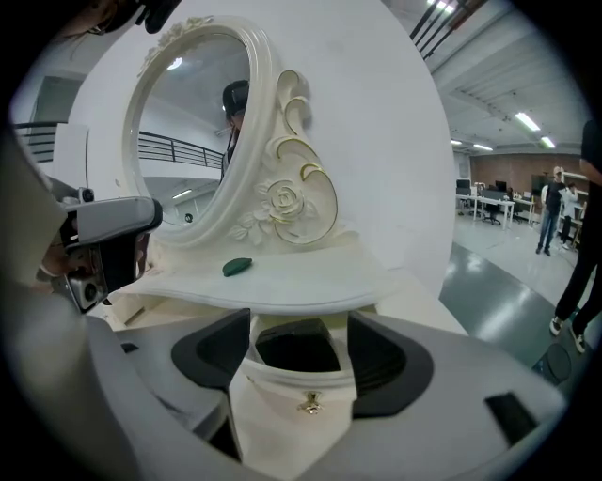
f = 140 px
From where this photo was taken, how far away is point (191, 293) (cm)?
The depth is 17.2 centimeters.
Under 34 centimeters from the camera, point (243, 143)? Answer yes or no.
Yes
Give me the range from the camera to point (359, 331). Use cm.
About 6.6 centimeters from the camera.
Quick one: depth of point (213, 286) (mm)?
I'd say 187 millimeters.
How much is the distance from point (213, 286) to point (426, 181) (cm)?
That's roughly 41.5 centimeters.
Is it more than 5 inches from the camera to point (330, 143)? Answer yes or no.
Yes
